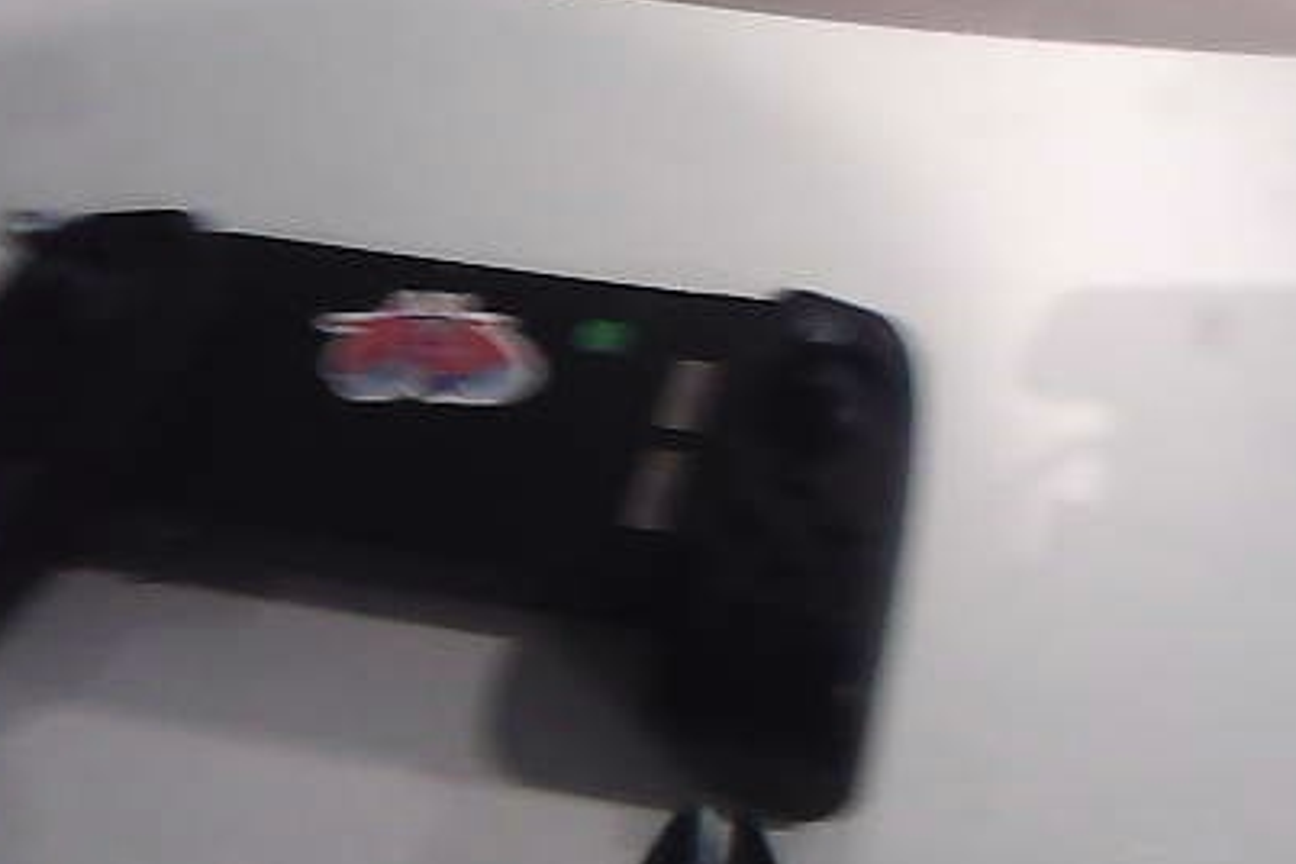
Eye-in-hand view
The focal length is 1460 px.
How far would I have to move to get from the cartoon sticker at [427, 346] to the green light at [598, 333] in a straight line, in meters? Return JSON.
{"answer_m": 0.038}
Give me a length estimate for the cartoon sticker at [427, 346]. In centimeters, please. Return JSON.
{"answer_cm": 4.7}
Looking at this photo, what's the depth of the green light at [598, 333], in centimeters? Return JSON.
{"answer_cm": 33.5}
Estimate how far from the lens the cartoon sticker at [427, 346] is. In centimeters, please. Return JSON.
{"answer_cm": 33.3}
